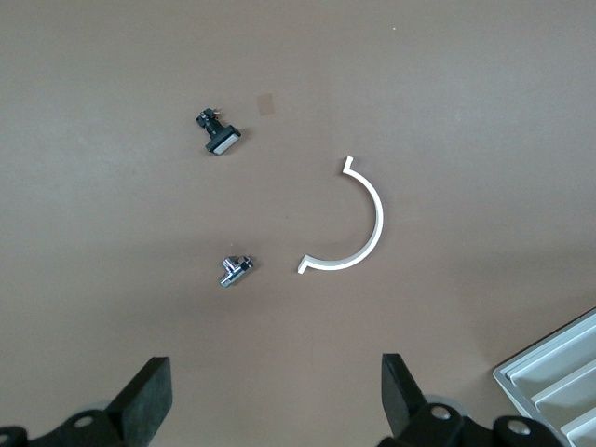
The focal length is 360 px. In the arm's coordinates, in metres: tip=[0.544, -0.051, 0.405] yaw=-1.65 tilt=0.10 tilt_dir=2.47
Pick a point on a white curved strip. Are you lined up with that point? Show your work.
White curved strip: at (309, 261)
Where the gripper would land: (308, 222)
Offset right in the image ≈ 0.001 m
Offset up in the image ≈ -0.057 m
Image right, in the arm's axes = (cos(yaw), sin(yaw)) = (cos(-1.65), sin(-1.65)) = (-0.079, -0.997)
Image up, in the arm's axes = (-sin(yaw), cos(yaw)) = (0.997, -0.079)
Move = offset right × image right + offset up × image up = 0.001 × (-0.079, -0.997) + (-0.057) × (0.997, -0.079) = (-0.057, 0.004) m
New position = tip + move = (0.544, -0.051) + (-0.057, 0.004) = (0.487, -0.047) m
Length of the move = √((-0.057)² + 0.004²) = 0.057 m
Lined up (within 0.02 m)? 0.057 ≥ 0.02, so no
